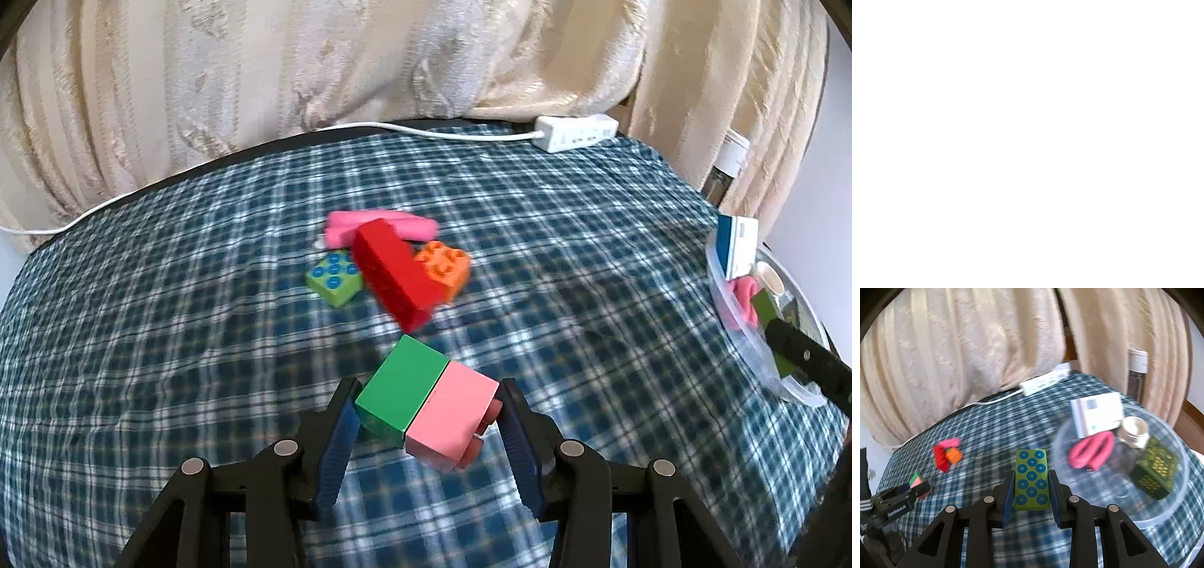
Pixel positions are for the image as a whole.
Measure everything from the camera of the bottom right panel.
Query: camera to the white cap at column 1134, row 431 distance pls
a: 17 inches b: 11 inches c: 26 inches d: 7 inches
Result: d: 7 inches
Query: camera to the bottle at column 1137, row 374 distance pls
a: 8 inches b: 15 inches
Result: b: 15 inches
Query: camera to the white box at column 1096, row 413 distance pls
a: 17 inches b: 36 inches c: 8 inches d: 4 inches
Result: c: 8 inches
